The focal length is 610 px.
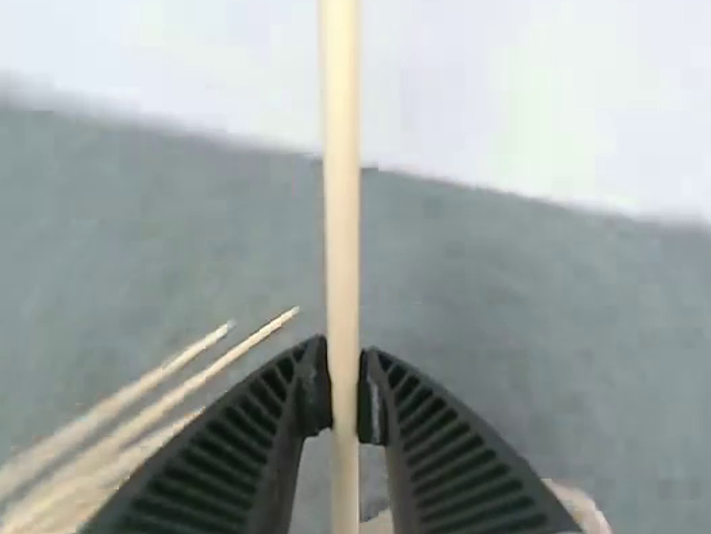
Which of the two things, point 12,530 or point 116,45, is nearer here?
point 12,530

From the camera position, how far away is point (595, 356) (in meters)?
0.45

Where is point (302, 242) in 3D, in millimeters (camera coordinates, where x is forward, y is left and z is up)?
(434, 38, 17)

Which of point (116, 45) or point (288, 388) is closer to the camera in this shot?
point (288, 388)

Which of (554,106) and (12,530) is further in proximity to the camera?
(554,106)

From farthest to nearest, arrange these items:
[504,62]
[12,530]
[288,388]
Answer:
[504,62]
[12,530]
[288,388]

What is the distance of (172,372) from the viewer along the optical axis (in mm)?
370

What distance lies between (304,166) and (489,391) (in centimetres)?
21.3

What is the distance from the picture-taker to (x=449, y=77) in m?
0.44

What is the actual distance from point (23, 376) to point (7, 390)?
1.0cm

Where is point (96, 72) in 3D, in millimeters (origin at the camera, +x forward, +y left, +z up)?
(451, 188, 142)

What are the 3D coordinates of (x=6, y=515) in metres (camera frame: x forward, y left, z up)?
(0.318, 0.177, -0.126)

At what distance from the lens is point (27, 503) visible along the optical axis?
1.056 feet

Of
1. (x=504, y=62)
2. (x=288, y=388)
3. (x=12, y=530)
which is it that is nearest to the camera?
(x=288, y=388)

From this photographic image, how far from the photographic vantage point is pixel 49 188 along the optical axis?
0.41 meters

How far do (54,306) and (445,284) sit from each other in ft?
0.84

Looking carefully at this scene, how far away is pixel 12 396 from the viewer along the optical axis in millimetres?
345

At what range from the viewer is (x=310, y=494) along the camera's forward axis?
13.94 inches

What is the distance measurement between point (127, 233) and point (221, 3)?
0.16m

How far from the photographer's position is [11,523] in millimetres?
317

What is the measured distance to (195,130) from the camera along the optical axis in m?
0.46

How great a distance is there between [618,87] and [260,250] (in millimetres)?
279

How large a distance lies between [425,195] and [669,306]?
0.21 metres
